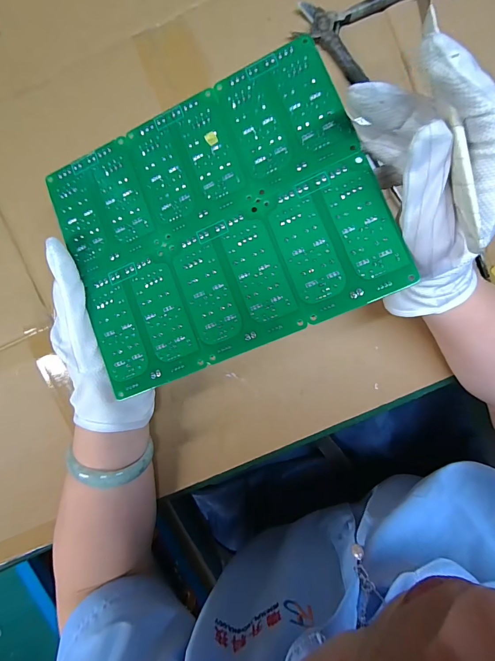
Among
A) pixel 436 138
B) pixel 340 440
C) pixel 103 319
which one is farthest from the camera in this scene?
pixel 340 440

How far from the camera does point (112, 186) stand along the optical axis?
23.8cm

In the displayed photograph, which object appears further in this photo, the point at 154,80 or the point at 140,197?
the point at 154,80

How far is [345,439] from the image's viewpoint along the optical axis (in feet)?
1.44

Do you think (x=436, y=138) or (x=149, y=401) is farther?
(x=149, y=401)

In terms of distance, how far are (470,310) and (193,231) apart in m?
0.21

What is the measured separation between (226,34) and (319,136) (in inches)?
7.20

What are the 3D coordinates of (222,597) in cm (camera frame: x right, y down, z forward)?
(-2.0, 21.4, 26.5)

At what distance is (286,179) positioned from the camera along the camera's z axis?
0.21 metres

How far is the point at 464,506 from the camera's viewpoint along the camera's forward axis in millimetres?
256

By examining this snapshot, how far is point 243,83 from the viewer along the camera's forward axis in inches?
8.72

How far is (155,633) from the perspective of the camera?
0.26 meters

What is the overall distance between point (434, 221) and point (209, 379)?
0.747ft

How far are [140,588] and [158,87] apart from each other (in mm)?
443

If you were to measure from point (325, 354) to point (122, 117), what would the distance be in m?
0.30

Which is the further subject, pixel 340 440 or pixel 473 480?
pixel 340 440

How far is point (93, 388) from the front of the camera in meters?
0.24

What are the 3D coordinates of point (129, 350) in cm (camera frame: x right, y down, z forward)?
(-8.2, 1.4, 22.9)

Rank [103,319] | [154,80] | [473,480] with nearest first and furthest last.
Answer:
[103,319] < [473,480] < [154,80]

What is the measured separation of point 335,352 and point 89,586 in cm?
30.1

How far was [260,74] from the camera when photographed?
0.721 feet

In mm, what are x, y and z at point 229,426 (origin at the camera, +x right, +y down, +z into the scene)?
(-18, 96, 331)

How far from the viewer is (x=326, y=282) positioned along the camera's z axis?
0.21 m
